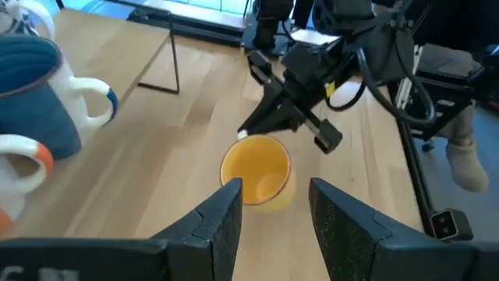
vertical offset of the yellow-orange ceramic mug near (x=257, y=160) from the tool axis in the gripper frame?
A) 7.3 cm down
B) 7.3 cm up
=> A
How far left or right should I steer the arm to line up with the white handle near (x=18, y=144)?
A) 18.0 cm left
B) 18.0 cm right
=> A
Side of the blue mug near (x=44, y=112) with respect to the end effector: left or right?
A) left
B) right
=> A
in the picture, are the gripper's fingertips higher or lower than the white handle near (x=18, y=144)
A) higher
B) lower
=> B
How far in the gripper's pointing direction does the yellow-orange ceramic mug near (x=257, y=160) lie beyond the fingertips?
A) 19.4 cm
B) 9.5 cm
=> A
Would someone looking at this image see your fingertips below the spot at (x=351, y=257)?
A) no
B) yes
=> A
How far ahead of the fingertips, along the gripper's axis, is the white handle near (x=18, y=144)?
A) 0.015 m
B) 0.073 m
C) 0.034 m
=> B
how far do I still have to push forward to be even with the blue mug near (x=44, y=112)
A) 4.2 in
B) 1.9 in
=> A
